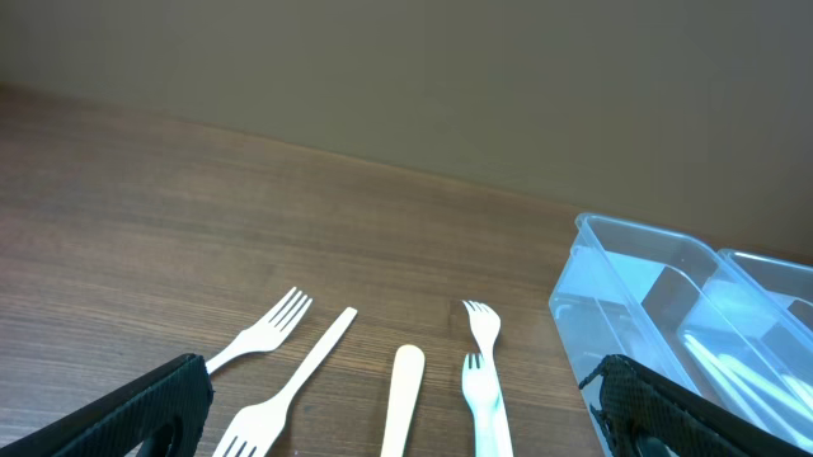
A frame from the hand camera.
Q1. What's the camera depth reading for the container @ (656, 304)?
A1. 41.4 cm

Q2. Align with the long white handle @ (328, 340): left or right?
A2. left

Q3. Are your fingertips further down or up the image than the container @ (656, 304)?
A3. down

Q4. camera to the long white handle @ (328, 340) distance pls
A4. 31.2 cm

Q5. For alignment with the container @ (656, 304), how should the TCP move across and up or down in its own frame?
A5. 25.1 cm to the right, then 17.7 cm down

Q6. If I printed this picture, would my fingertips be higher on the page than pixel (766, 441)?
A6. yes

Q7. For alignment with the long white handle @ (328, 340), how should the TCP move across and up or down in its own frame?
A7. 5.9 cm to the left, then 14.1 cm down

